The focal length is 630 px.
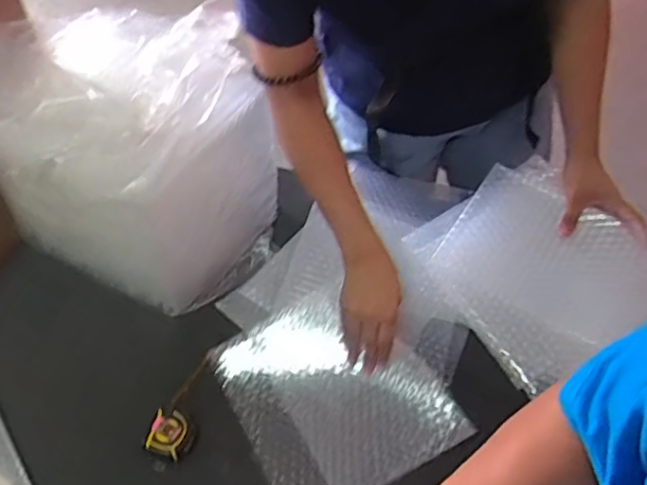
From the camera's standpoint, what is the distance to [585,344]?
769mm

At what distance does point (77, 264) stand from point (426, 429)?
543mm

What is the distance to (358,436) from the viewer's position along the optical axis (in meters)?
0.732

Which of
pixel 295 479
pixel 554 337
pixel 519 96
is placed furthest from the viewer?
pixel 519 96

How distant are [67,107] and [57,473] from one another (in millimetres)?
412

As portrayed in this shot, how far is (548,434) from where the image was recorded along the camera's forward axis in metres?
0.387

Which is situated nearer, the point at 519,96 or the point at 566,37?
the point at 566,37

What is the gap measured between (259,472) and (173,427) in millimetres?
111

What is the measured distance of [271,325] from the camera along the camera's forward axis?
0.795m

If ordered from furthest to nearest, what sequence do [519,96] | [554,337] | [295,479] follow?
[519,96], [554,337], [295,479]

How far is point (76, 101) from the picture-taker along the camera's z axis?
2.216 ft

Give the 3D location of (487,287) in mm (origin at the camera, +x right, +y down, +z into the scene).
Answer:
(208, 58, 815)

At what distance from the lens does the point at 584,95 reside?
2.880 feet

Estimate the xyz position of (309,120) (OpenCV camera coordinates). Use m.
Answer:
(-0.018, -0.146, 0.757)

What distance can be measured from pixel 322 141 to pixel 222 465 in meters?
0.401

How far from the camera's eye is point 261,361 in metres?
0.771

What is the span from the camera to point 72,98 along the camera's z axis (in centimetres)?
67.7

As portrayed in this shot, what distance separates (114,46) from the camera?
88.9 centimetres

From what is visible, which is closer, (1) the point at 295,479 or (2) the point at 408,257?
(1) the point at 295,479

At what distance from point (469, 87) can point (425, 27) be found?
124mm

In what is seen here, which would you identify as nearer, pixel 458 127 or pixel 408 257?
pixel 408 257

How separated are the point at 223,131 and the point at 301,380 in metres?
0.327

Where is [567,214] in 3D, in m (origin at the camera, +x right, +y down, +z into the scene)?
(0.316, -0.036, 0.839)
